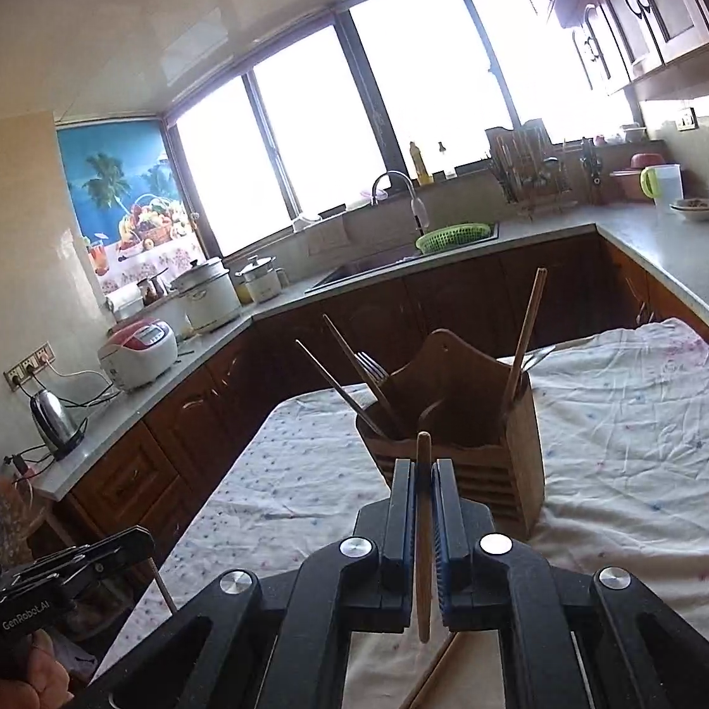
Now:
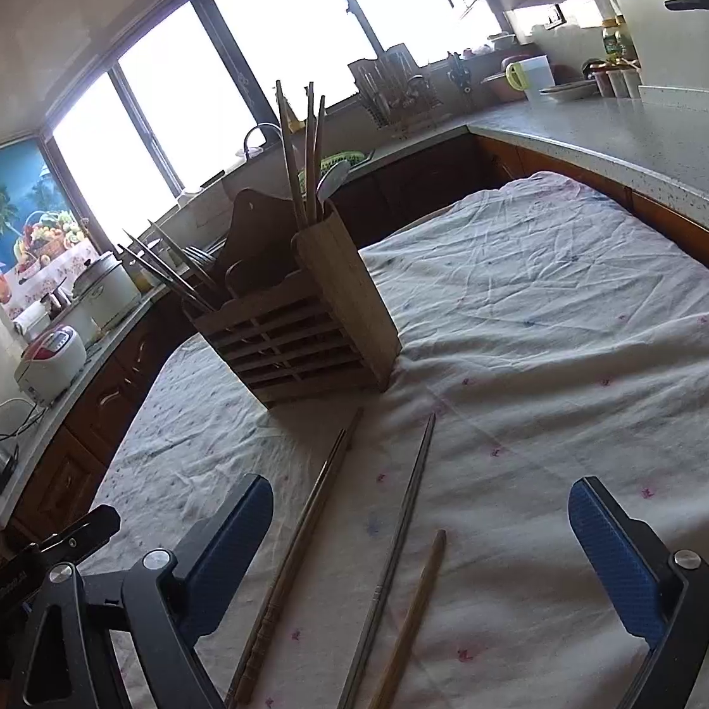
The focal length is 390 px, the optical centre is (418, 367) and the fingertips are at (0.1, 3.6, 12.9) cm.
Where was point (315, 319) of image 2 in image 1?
[495, 482]
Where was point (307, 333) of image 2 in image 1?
[483, 488]
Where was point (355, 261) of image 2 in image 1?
[536, 431]
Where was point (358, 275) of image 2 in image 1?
[534, 445]
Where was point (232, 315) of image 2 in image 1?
[411, 451]
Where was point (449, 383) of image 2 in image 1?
[587, 551]
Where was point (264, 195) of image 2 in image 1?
[461, 344]
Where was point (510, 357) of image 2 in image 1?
[637, 538]
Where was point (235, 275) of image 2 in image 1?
[426, 419]
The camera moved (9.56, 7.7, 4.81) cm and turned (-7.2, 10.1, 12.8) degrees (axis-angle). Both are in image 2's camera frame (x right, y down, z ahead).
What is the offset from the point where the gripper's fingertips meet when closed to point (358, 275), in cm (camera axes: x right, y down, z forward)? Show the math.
Match in image 1: (534, 445)
Lens distortion: too large to triangulate
Estimated depth ≈ 29.0 cm
Right of the camera ≈ -4.6 cm
Down from the camera ≈ -7.0 cm
From the fingertips = (right, down, depth) - fingertips = (-4.6, -7.0, 29.0) - (0.1, 3.6, 12.9) = (-4.7, -10.6, 16.1) cm
Between the fingers? no
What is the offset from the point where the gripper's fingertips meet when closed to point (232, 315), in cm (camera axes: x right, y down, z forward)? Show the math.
Match in image 1: (411, 451)
Lens distortion: too large to triangulate
Estimated depth ≈ 27.8 cm
Right of the camera ≈ -14.5 cm
Down from the camera ≈ -4.1 cm
From the fingertips = (right, down, depth) - fingertips = (-14.5, -4.1, 27.8) - (0.1, 3.6, 12.9) = (-14.6, -7.7, 14.9) cm
Between the fingers? no
